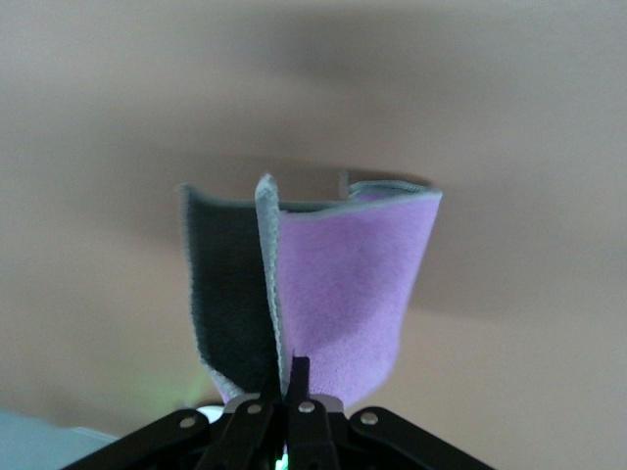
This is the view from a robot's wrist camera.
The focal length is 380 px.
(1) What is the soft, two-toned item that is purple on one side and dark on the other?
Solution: It is a folded cloth, like a small towel or cleaning cloth.
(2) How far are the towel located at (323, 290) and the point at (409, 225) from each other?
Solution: around 3.9 in
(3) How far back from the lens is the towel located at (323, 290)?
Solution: around 6.9 in
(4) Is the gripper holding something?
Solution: Yes, the gripper is holding something between its jaws.
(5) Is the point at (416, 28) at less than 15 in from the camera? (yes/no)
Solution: yes
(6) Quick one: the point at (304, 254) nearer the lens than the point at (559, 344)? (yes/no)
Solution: yes
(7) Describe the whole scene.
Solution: A black gripper at the bottom of the view holds up a folded cloth with a purple side, a dark side and a grey stitched edge. Behind it is a plain, blurry beige surface with soft shadows. A patch of pale blue shows in the lower left corner, and a green light glows near the gripper.
